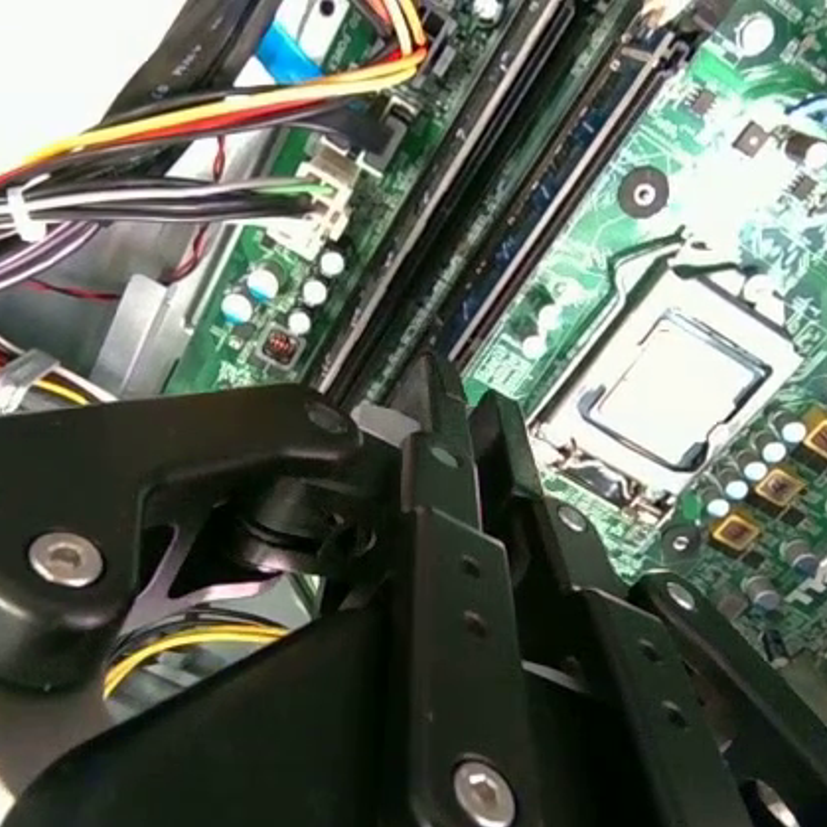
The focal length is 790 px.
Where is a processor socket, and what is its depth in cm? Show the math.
Position in the image: (683, 368)
Edge pixels: (596, 461), (739, 300)
Apparent size = √((739 − 596)² + (461 − 300)²) = 215 px
Actual size ≈ 5.6 cm
Distance = focal length × actual size / apparent size = 790 × 5.6 / 215 = 20.6 cm
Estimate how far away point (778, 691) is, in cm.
11.0
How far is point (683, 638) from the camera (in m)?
0.115
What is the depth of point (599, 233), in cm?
19.3
